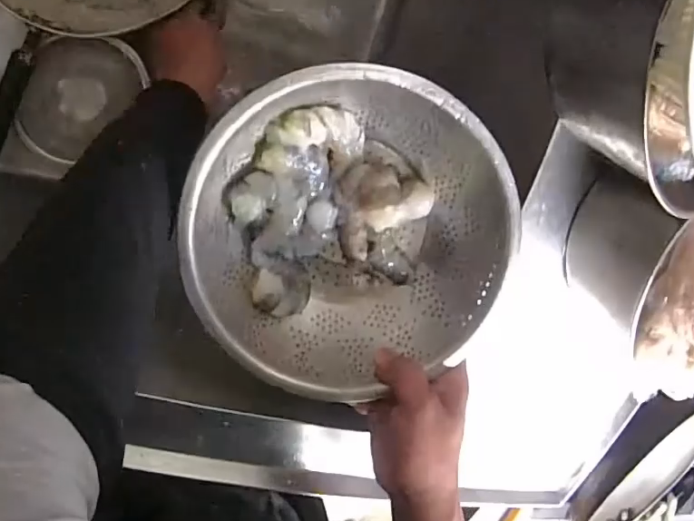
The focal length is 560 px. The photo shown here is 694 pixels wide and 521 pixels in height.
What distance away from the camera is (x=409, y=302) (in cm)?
43.6

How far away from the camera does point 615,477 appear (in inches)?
24.61

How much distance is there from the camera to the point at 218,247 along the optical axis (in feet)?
1.267

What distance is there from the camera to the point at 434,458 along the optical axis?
367 millimetres

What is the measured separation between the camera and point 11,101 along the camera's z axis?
48.1cm

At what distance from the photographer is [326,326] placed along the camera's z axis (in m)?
0.430

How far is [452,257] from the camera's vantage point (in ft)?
1.377

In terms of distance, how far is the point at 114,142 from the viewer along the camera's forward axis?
0.411 meters

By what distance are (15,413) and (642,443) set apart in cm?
67.7

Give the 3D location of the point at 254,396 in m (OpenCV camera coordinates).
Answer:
(-0.071, 0.108, 0.432)

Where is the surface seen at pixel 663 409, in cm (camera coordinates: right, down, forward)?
(39.2, 16.1, 57.0)

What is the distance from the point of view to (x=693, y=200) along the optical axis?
1.118ft

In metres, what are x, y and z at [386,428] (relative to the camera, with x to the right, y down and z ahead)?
(0.033, 0.120, 0.397)
